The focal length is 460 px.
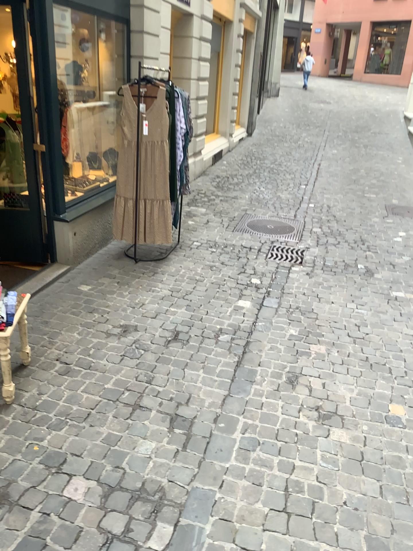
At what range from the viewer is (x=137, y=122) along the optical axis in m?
3.92

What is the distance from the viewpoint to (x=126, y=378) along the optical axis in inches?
105

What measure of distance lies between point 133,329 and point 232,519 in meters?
1.62

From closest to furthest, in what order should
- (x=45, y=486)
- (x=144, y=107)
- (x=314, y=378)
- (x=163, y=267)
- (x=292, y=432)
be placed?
(x=45, y=486)
(x=292, y=432)
(x=314, y=378)
(x=144, y=107)
(x=163, y=267)

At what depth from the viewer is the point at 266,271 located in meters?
4.31

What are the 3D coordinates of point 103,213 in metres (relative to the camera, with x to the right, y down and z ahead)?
(-0.97, -0.53, 4.32)

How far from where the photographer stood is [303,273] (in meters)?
4.31

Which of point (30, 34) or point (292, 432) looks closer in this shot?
point (292, 432)

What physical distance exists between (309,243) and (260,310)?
5.04 ft

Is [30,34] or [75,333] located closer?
[75,333]

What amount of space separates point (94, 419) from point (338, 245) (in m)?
3.41

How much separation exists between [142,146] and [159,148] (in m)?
0.15

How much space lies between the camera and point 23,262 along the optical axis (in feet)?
13.2

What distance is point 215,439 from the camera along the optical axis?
2.26 meters

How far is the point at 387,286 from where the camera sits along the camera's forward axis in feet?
14.2

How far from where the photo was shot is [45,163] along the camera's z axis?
3738mm

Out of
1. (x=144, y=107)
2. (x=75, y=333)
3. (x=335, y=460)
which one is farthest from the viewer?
(x=144, y=107)

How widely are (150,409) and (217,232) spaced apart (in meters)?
2.79

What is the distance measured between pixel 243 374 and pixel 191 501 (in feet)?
3.32

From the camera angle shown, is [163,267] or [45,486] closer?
[45,486]

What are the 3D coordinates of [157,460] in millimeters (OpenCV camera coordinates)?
(-224, 881, 2104)

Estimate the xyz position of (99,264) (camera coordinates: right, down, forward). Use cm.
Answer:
(-99, -4, 425)

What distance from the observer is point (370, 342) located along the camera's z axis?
3270 millimetres
